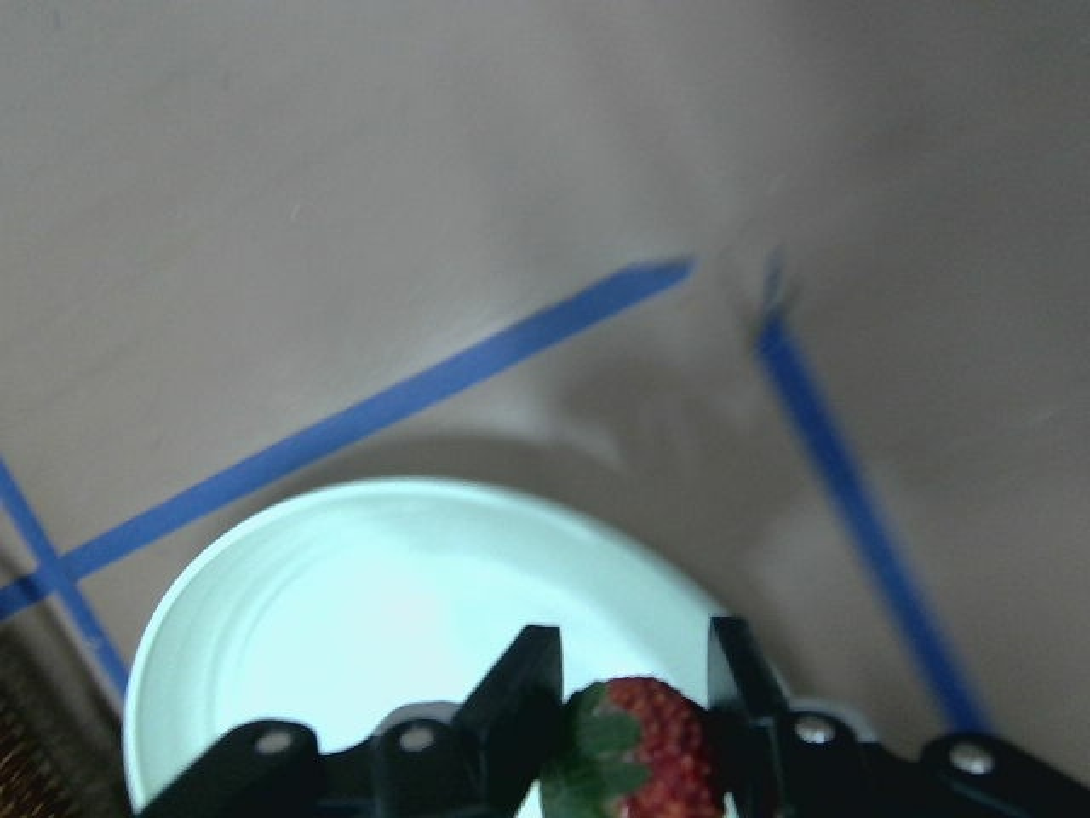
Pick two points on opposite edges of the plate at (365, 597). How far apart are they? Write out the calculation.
True span ≈ 15.6 cm
Edges: (133, 666), (669, 564)
Span in pixels = sqrt((669 - 133)^2 + (666 - 564)^2) = 546 px
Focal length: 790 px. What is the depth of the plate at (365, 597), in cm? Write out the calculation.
Distance from the camera = focal length * true span / span in pixels = 790 * 15.6 / 546 = 22.6 cm
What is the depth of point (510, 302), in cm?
21.5
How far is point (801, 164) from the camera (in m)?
0.20
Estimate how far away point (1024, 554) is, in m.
0.20
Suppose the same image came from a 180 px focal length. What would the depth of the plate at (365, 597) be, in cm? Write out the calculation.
Distance from the camera = focal length * true span / span in pixels = 180 * 15.6 / 546 = 5.1 cm
